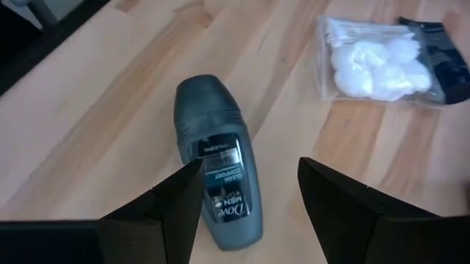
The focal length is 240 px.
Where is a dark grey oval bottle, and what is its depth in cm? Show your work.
Pixel: (214, 159)
Opposite edges: (199, 76), (237, 249)
Apparent size = √((237 − 199)² + (249 − 76)²) = 177 px
True size ≈ 11.0 cm
Distance = focal length × true size ÷ apparent size = 240 × 11.0 ÷ 177 = 14.9 cm
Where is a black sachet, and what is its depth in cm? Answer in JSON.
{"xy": [440, 44], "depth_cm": 21.8}
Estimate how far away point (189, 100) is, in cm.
14.9
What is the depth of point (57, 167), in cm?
16.7
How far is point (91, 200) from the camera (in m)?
0.16
